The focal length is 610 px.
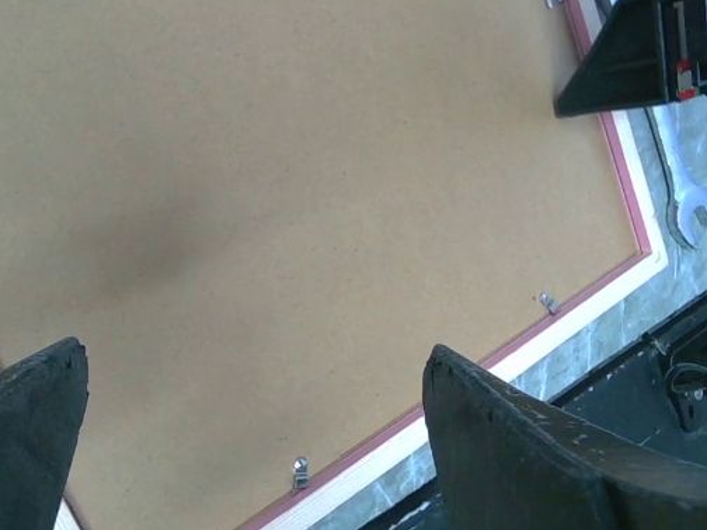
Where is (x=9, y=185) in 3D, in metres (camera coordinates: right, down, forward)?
(-0.152, -0.035, 0.252)

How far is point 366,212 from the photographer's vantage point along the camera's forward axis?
0.352m

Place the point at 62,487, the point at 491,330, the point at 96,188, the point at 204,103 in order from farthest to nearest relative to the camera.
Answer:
the point at 491,330, the point at 204,103, the point at 96,188, the point at 62,487

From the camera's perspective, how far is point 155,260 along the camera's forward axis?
0.286 m

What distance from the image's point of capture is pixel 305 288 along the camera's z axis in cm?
33.0

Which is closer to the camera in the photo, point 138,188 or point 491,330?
point 138,188

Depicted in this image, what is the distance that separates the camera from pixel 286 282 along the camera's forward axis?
0.324 meters

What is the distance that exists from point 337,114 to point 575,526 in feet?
0.964

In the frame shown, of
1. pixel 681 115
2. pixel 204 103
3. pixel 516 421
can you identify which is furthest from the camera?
pixel 681 115

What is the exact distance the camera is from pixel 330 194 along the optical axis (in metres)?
0.339

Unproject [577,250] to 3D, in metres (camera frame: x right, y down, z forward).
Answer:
(0.155, -0.010, 0.446)

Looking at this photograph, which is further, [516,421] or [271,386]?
[271,386]

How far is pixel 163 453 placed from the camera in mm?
287

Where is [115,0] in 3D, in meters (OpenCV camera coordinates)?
(-0.113, -0.126, 0.278)

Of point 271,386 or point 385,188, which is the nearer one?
point 271,386

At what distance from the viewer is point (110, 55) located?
276 millimetres

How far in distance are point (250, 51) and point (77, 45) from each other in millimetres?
87

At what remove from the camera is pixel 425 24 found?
0.377m

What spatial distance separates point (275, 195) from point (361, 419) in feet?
0.448

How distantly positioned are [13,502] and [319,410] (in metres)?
0.241

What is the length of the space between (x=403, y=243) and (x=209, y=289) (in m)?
0.123

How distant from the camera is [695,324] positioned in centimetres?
51.7

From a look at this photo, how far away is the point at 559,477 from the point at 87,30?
0.914 feet
